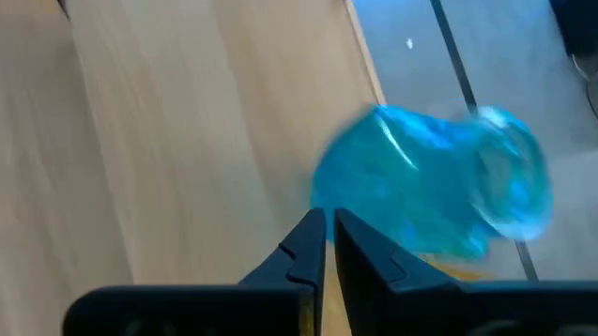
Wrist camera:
the spot at pixel [521, 36] depth (inches): 72
the spot at pixel [554, 139] depth beyond the spot at pixel [38, 240] (inches): 62
3D distance between the spot at pixel [38, 240] and the spot at pixel [114, 255] (inches): 2
camera depth of the spot at pixel [69, 39] (inches): 9
camera range to the spot at pixel [114, 255] (inches): 8
